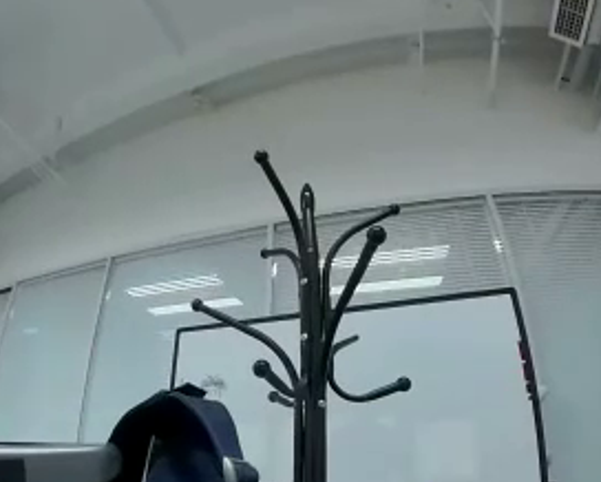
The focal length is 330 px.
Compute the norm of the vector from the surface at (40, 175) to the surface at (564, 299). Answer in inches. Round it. In the real scene, the surface at (40, 175) and the surface at (564, 299) are separated by 147 inches, point to point.
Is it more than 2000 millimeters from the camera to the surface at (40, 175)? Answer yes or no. Yes
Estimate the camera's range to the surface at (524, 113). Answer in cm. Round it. The surface at (524, 113) is at a depth of 179 centimeters.
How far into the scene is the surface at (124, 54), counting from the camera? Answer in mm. The surface at (124, 54) is at a depth of 1988 millimeters.
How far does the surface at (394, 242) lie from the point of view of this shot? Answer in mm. The estimated depth of the surface at (394, 242) from the camera is 1553 millimeters.
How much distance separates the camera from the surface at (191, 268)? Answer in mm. Looking through the camera, the surface at (191, 268) is about 1770 millimeters away.
